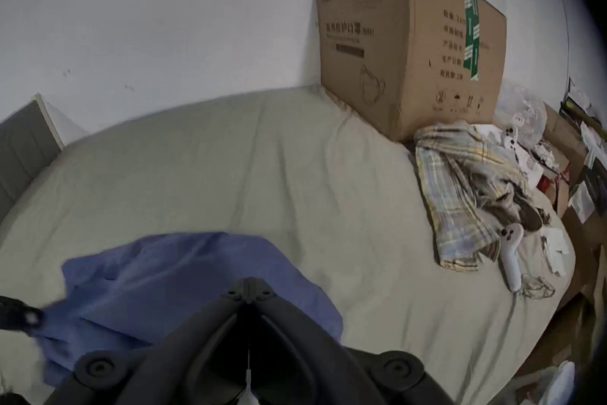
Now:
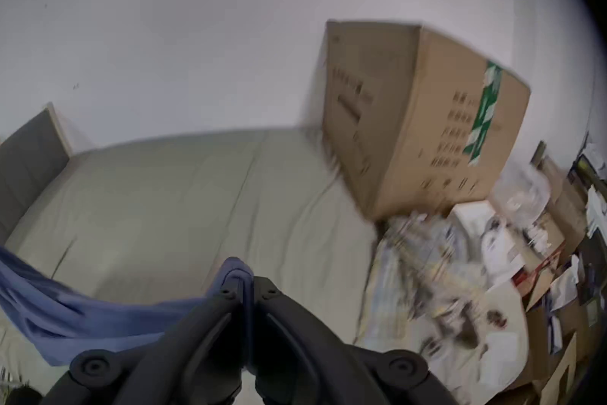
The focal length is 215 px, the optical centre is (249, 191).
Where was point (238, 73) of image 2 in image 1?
[234, 38]
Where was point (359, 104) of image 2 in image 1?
[361, 41]
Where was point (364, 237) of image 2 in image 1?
[398, 152]
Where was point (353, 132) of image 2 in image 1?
[358, 69]
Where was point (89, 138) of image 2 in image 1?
[81, 126]
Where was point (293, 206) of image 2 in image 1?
[318, 135]
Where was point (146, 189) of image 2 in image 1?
[151, 149]
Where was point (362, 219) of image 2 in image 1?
[389, 141]
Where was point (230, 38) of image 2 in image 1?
[224, 6]
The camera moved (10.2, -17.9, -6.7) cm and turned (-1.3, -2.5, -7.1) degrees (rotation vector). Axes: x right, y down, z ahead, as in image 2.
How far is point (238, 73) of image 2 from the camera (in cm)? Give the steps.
Match in image 1: (234, 38)
Lens distortion: too large to triangulate
Depth by eye ≈ 83.7 cm
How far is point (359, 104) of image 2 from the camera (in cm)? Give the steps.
Match in image 1: (361, 41)
Lens distortion: too large to triangulate
Depth by eye ≈ 54.6 cm
